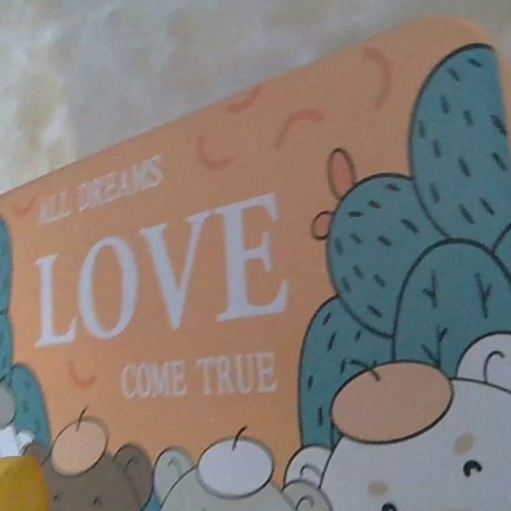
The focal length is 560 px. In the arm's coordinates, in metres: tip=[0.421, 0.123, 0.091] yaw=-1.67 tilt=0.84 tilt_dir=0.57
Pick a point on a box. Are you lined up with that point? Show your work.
Box: pixel (272, 332)
Where the gripper would land, going straight down: (323, 479)
Error right in the picture ≈ -0.011 m
Error up in the picture ≈ 0.026 m
Picture right, in the arm's axes = (cos(yaw), sin(yaw)) = (cos(-1.67), sin(-1.67)) = (-0.099, -0.995)
Picture up, in the arm's axes = (-sin(yaw), cos(yaw)) = (0.995, -0.099)
Move = error right * picture right + error up * picture up = -0.011 * (-0.099, -0.995) + 0.026 * (0.995, -0.099) = (0.027, 0.008) m
Target = tip + move = (0.421, 0.123) + (0.027, 0.008) = (0.448, 0.131) m
Length of the move = sqrt(0.027^2 + 0.008^2) = 0.028 m
Lined up (within 0.02 m)? 0.028 >= 0.02, so no
